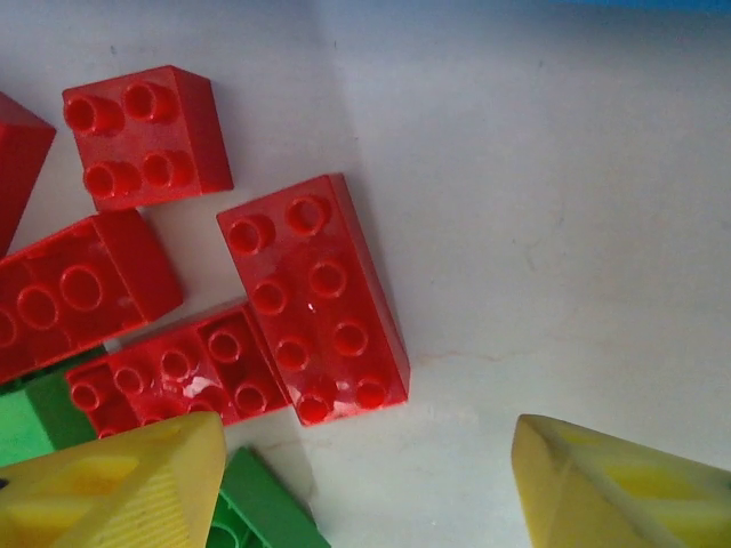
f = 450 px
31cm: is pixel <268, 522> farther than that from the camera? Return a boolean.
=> False
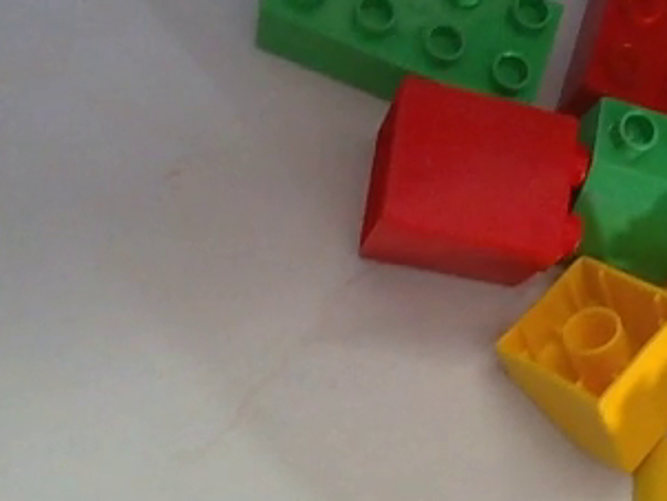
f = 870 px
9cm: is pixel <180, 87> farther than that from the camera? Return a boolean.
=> True
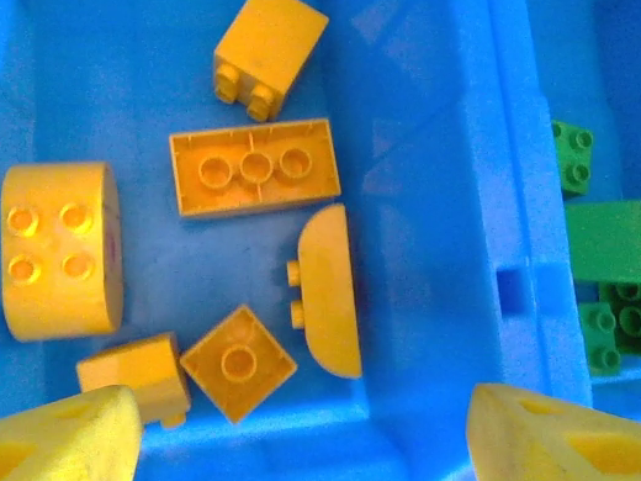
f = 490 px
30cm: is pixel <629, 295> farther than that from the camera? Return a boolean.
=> False
